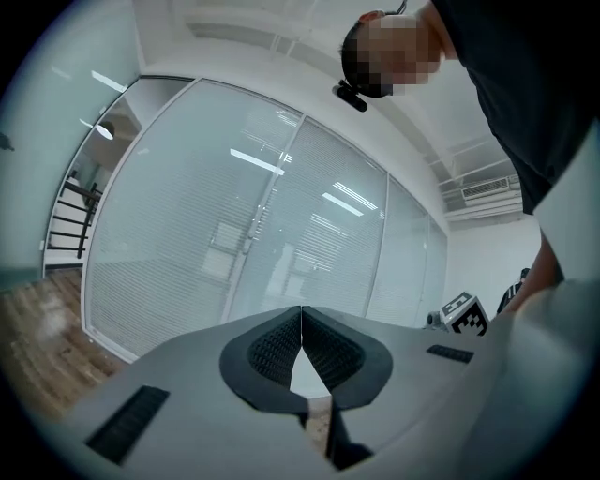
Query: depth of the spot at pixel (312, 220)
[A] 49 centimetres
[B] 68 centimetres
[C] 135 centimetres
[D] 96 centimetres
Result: D
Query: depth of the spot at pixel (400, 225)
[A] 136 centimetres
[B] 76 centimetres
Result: A
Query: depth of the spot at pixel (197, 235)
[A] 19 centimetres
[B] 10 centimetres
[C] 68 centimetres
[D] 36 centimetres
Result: C
